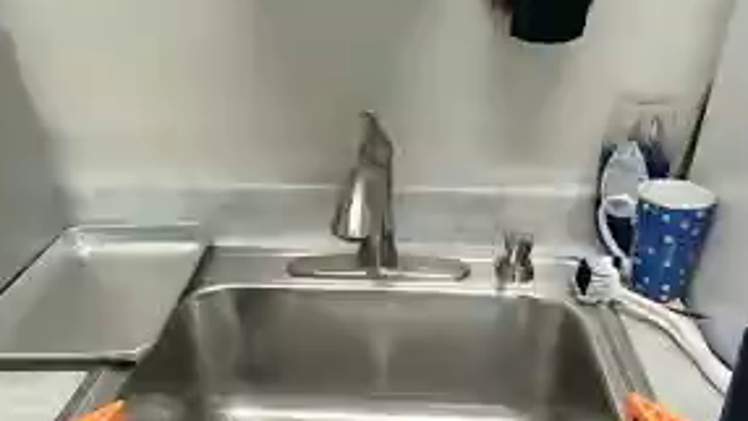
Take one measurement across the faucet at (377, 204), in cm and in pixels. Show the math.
True size: about 21.7 cm
Endpoints: (377, 118), (377, 278)
Size in the image = 278 - 118 = 160 px
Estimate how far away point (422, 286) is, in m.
0.856
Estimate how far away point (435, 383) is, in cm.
89.8
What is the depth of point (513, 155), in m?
0.904
